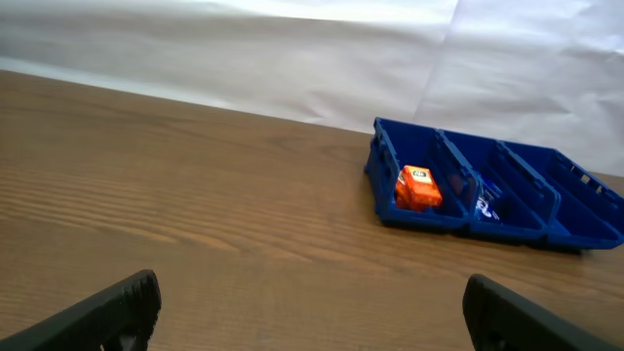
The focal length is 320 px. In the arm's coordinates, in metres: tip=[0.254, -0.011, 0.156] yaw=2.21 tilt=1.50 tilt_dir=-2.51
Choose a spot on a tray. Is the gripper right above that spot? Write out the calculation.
Tray: at (546, 229)
Where the gripper would land: below the image
Gap right in the image ≈ 0.300 m
Gap up in the image ≈ 0.243 m
Image right, in the arm's axes = (cos(yaw), sin(yaw)) = (cos(2.21), sin(2.21)) = (-0.597, 0.803)
Image up, in the arm's axes = (-sin(yaw), cos(yaw)) = (-0.803, -0.597)
Move = gap right × image right + gap up × image up = 0.300 × (-0.597, 0.803) + 0.243 × (-0.803, -0.597) = (-0.374, 0.096) m
Target = tip + move = (0.254, -0.011) + (-0.374, 0.096) = (-0.120, 0.085) m
Distance to move = √((-0.374)² + 0.096²) = 0.386 m
Lined up (within 0.02 m)? 0.386 ≥ 0.02, so no
